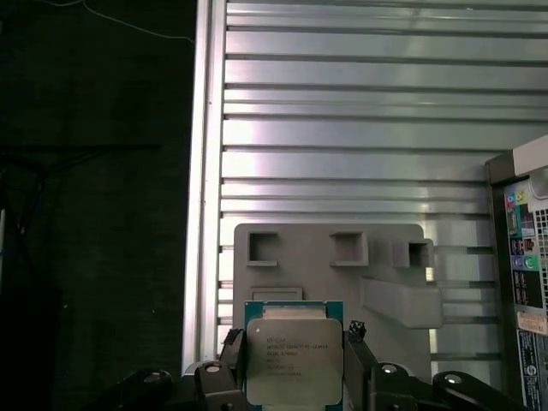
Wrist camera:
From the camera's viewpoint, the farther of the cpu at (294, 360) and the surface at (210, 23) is the surface at (210, 23).
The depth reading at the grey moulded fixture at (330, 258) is 38 cm.
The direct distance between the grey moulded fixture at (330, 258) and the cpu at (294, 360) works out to 24 cm.
